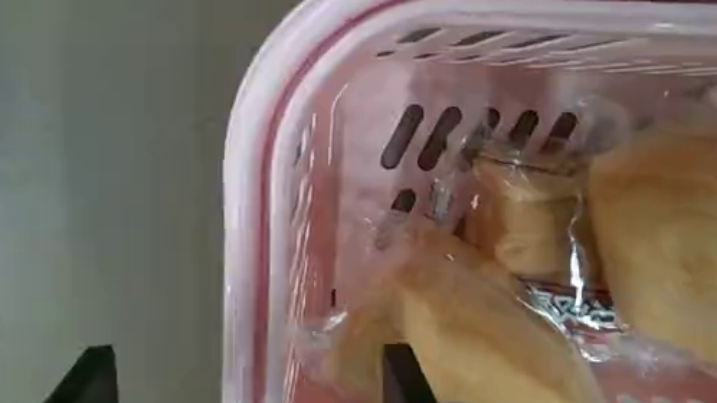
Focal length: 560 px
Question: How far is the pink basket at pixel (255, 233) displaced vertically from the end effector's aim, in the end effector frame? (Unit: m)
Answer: The pink basket at pixel (255, 233) is 0.043 m up.

